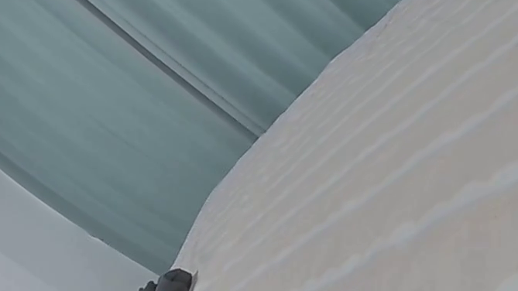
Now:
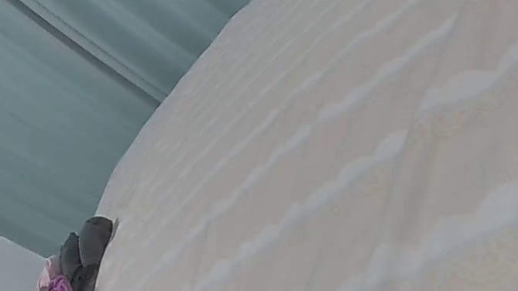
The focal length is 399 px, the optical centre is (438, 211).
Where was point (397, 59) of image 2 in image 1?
out of view
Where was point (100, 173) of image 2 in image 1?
[197, 196]
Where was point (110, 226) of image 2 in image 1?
[188, 280]
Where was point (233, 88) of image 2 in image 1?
[319, 174]
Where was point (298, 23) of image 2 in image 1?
[396, 110]
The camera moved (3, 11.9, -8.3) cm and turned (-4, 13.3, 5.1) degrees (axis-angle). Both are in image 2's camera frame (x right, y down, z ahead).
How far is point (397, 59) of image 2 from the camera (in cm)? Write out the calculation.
Match in image 1: out of view, so can't triangulate
Estimated depth ≈ 25.9 cm
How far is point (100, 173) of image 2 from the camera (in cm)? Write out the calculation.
Match in image 1: (197, 196)
Lens distortion: too large to triangulate
Estimated depth ≈ 156.7 cm
